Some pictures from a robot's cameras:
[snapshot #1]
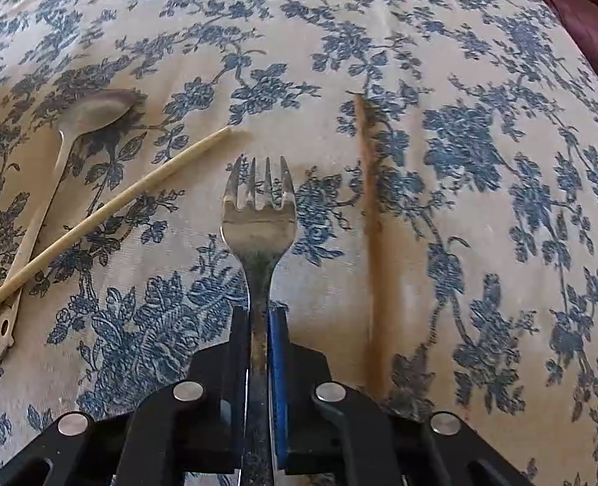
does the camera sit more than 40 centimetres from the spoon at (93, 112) No
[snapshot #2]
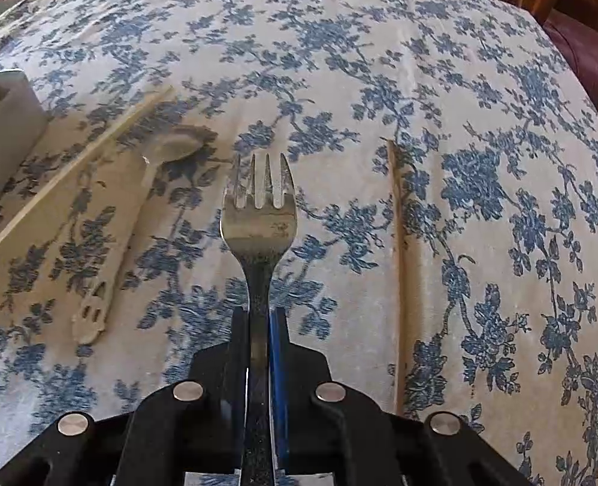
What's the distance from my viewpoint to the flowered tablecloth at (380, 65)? 30.0 centimetres
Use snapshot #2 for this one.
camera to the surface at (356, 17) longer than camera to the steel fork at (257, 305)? Yes
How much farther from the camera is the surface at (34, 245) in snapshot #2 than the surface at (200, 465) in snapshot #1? 12.4 centimetres
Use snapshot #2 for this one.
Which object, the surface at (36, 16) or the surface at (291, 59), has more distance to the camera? The surface at (36, 16)
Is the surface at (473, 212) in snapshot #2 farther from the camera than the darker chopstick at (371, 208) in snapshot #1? Yes
